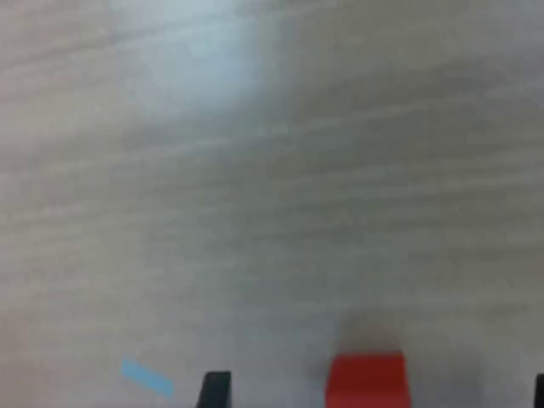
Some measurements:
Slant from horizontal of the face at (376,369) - 88 degrees
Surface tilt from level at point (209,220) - 0 degrees
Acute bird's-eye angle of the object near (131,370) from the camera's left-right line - 22 degrees
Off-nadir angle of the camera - 19 degrees
